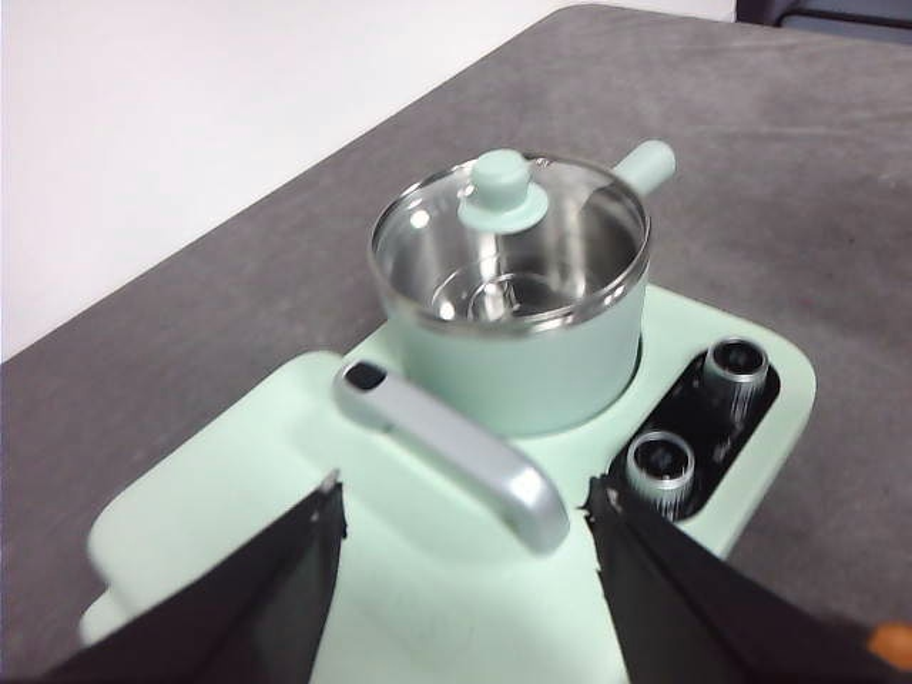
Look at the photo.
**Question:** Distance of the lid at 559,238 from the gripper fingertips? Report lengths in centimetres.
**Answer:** around 27.5 cm

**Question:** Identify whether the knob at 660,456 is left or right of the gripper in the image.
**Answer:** right

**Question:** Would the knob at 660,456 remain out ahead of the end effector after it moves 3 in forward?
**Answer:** yes

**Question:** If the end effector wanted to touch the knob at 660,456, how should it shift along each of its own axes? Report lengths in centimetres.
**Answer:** right: 9.8 cm, down: 9.9 cm, forward: 18.5 cm

